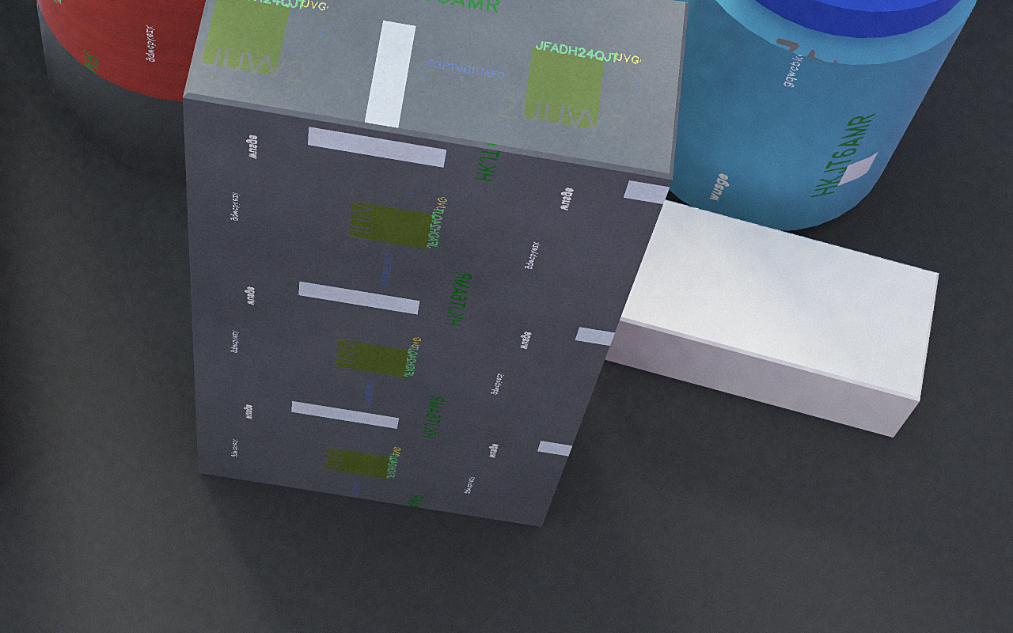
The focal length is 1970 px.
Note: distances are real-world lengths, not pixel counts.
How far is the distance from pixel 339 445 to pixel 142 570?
62 mm

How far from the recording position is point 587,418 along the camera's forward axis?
0.54m

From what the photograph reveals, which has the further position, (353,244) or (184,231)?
(184,231)

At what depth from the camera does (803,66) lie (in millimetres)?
499

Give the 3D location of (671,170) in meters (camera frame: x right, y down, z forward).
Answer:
(0.031, -0.027, 0.368)

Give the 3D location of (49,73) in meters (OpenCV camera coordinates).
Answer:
(-0.130, -0.069, 0.562)

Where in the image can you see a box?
(779, 319)

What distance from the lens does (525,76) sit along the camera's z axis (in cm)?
37.4

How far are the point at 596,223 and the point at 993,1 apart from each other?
0.29 m

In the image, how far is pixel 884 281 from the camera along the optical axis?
544 millimetres

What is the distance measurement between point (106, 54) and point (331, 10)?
0.16 m

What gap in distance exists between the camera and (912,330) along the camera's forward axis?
1.763 feet

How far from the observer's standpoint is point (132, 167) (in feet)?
1.84

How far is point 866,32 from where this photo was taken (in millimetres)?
489

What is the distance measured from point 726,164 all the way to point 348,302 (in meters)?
0.16

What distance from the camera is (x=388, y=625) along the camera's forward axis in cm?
50.8

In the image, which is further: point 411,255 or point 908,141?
point 908,141

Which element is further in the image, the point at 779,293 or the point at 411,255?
the point at 779,293
